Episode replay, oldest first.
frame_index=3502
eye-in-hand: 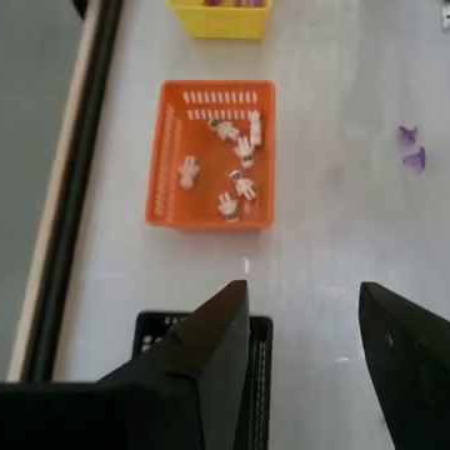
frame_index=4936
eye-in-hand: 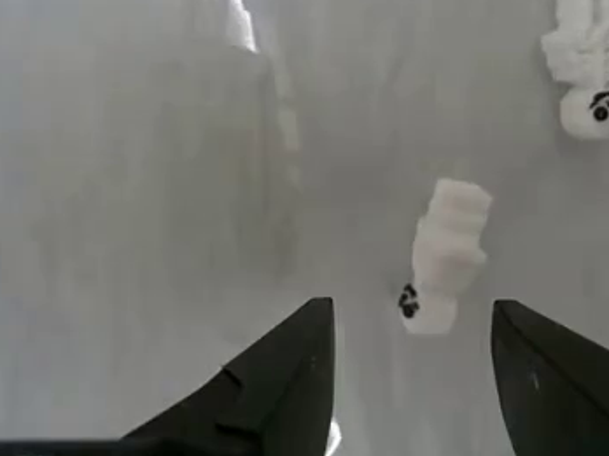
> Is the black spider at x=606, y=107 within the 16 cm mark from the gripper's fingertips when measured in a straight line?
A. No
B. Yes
B.
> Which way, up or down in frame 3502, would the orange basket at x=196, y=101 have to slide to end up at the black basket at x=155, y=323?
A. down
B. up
A.
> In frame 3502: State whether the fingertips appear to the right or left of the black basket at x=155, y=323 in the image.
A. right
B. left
A.
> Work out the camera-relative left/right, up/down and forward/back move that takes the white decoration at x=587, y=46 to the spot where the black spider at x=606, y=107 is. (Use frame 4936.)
right 0.4 cm / down 1.4 cm / back 0.2 cm
